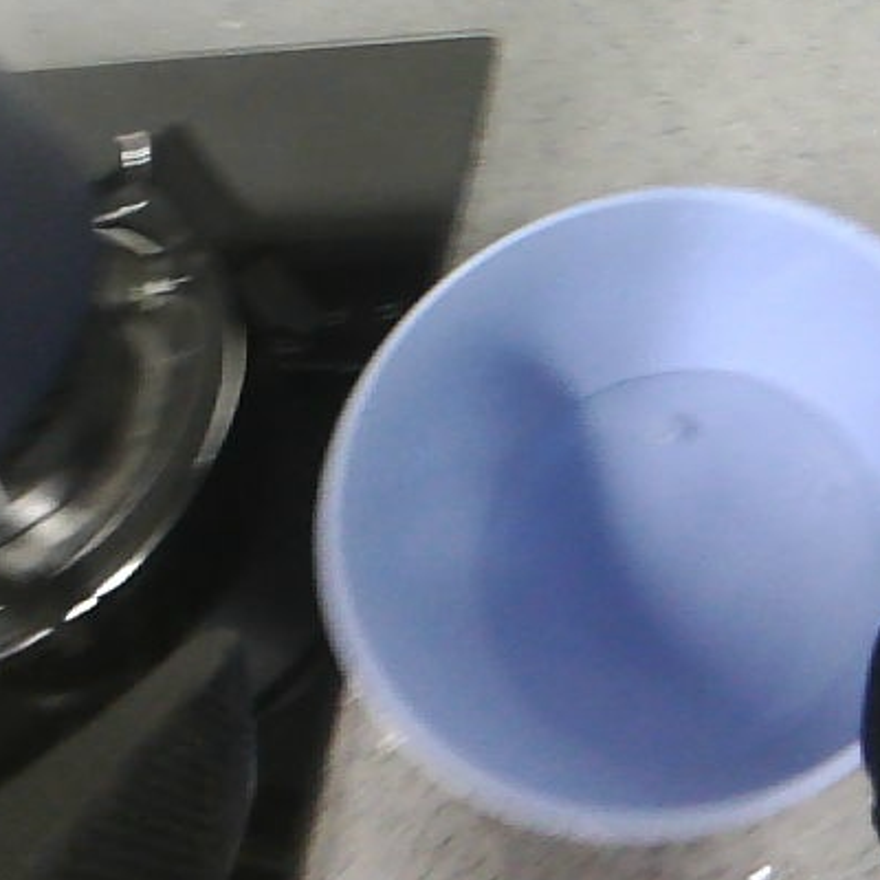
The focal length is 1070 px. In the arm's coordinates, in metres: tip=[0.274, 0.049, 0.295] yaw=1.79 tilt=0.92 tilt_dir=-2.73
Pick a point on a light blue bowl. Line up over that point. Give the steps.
Light blue bowl: at (647, 467)
Going straight down, the gripper lands at: (699, 835)
Error right in the picture ~ -0.013 m
Error up in the picture ~ 0.104 m
Picture right, in the arm's axes = (cos(yaw), sin(yaw)) = (cos(1.79), sin(1.79)) = (-0.217, 0.976)
Picture up, in the arm's axes = (-sin(yaw), cos(yaw)) = (-0.976, -0.217)
Move = error right * picture right + error up * picture up = -0.013 * (-0.217, 0.976) + 0.104 * (-0.976, -0.217) = (-0.099, -0.035) m
New position = tip + move = (0.274, 0.049) + (-0.099, -0.035) = (0.175, 0.014) m
Length of the move = sqrt((-0.099)**2 + (-0.035)**2) = 0.105 m
Already lined up (within 0.02 m)? 0.105 >= 0.02, so no
